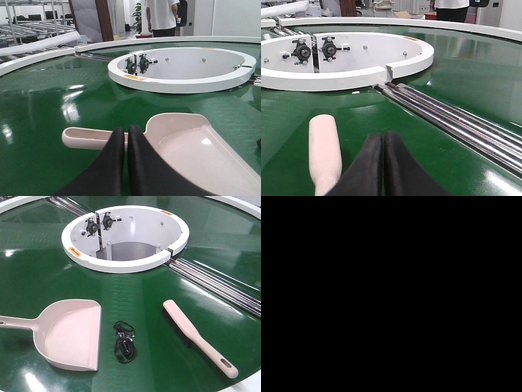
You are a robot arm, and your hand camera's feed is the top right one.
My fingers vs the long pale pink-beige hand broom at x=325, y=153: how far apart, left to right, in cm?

Left 6.6 cm

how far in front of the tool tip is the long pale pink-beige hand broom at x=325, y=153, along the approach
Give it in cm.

About 16.7 cm

